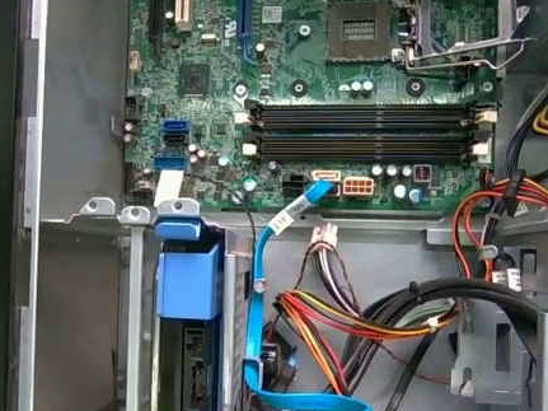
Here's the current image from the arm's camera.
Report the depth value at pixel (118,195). Depth: 34.2 cm.
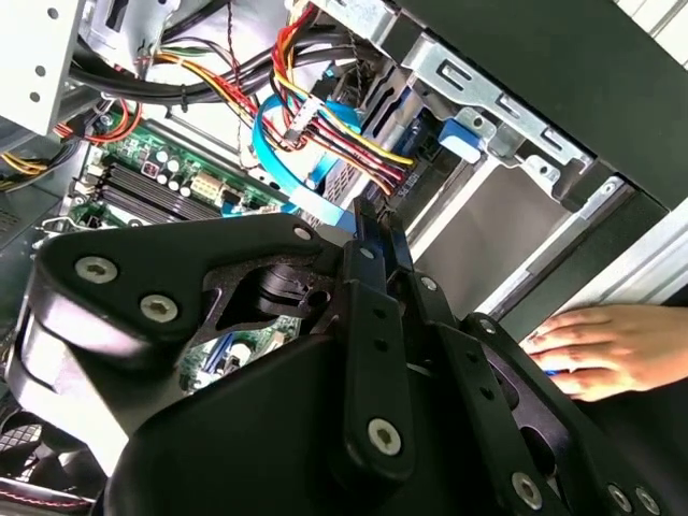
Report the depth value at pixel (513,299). Depth: 19.2 cm.
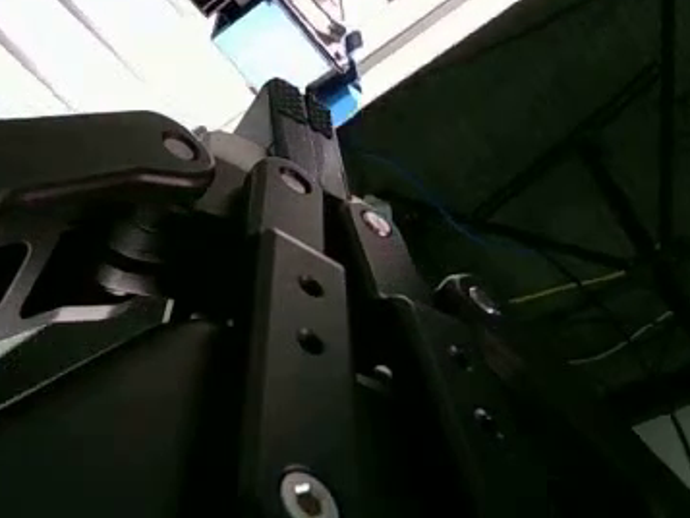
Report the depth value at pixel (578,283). Depth: 151.5 cm.
